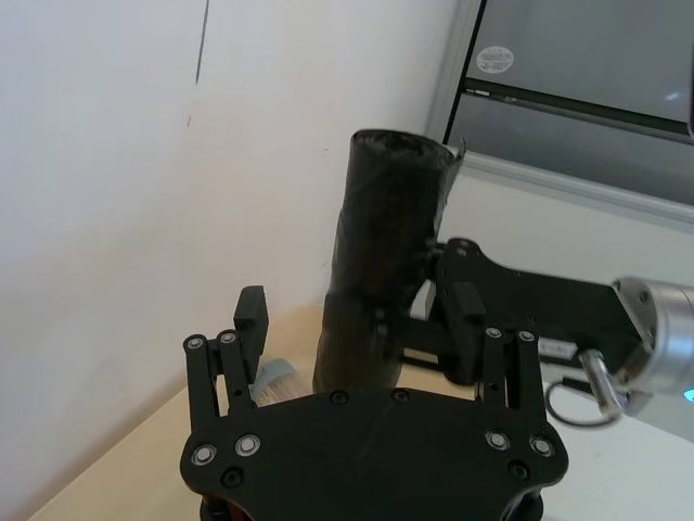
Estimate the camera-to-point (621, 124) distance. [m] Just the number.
0.777
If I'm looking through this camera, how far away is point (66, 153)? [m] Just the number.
0.205
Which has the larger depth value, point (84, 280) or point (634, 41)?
point (634, 41)
